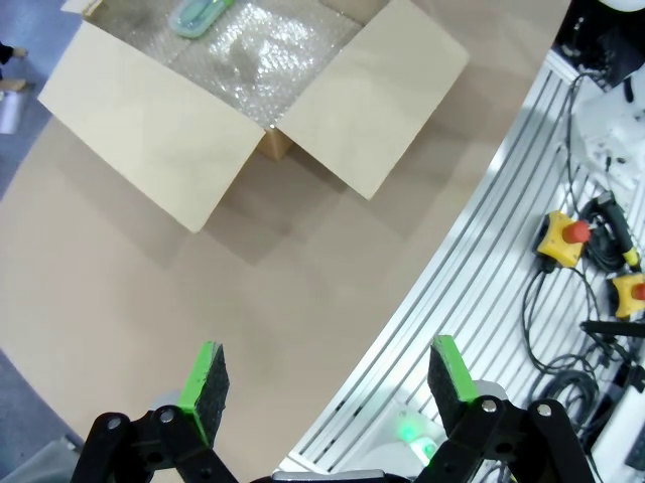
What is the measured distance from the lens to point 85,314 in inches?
16.49

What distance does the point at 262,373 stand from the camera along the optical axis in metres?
0.421

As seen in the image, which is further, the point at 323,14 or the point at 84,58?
the point at 323,14

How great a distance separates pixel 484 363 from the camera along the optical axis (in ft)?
1.882

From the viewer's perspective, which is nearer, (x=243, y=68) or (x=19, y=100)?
(x=243, y=68)

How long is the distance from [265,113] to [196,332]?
0.289 meters

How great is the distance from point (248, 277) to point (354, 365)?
0.166 meters

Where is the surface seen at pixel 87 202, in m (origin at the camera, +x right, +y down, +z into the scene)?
(-0.325, -0.061, 0.434)

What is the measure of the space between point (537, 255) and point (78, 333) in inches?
30.16

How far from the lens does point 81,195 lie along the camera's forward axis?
0.434m

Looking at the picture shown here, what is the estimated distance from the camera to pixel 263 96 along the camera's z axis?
1.461ft

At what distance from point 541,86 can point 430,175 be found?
1.524ft

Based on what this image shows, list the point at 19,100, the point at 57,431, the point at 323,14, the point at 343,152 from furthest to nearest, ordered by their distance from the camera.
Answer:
the point at 19,100 > the point at 57,431 > the point at 323,14 > the point at 343,152

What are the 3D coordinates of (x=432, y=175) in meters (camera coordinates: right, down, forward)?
(0.143, -0.092, 0.451)

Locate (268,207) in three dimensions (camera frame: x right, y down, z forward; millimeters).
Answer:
(-65, -48, 441)

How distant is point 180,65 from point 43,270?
35.4cm

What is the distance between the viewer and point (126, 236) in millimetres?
432

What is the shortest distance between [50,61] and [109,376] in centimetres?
175.4

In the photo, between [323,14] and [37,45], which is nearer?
[323,14]

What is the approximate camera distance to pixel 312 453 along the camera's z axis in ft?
1.784

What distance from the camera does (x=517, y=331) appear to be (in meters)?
0.583

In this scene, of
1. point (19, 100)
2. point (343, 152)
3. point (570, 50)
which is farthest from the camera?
point (19, 100)

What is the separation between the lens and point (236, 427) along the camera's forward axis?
0.412m
